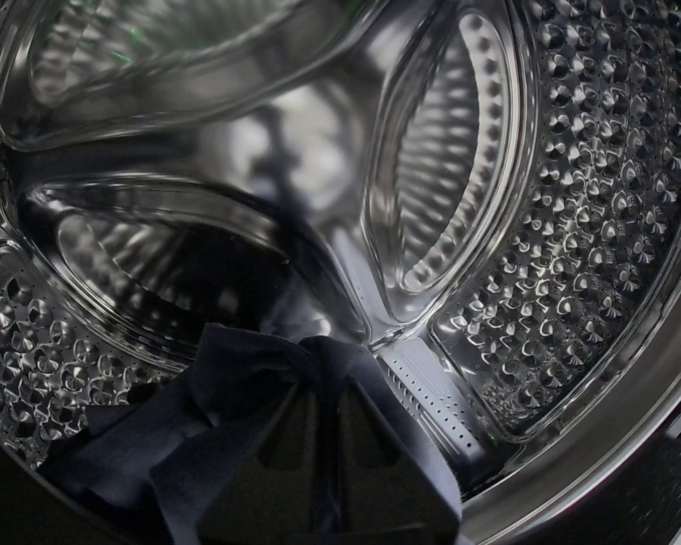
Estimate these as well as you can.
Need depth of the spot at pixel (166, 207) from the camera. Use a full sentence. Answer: From where the picture was taken, the spot at pixel (166, 207) is about 14.6 centimetres away.
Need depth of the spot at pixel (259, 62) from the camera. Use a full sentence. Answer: From where the picture was taken, the spot at pixel (259, 62) is about 9.7 centimetres away.
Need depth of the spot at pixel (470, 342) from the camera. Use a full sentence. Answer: From where the picture was taken, the spot at pixel (470, 342) is about 26.5 centimetres away.
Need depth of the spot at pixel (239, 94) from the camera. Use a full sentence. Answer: From where the picture was taken, the spot at pixel (239, 94) is about 10.7 centimetres away.
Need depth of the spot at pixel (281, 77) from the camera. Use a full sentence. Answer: From where the picture was taken, the spot at pixel (281, 77) is about 10.6 centimetres away.
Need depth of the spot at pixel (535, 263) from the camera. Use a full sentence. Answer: From where the picture was taken, the spot at pixel (535, 263) is about 22.5 centimetres away.
